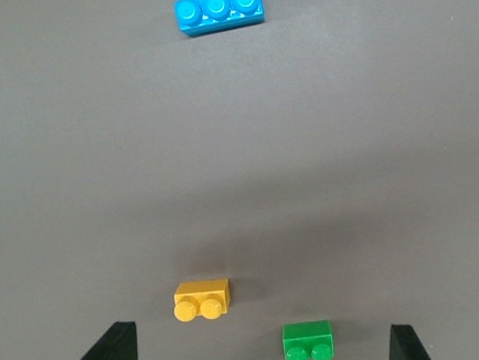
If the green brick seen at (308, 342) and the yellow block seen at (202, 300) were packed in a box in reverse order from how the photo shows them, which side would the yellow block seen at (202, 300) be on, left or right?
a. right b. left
a

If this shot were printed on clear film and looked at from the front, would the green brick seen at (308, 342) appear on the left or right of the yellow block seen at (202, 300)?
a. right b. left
a

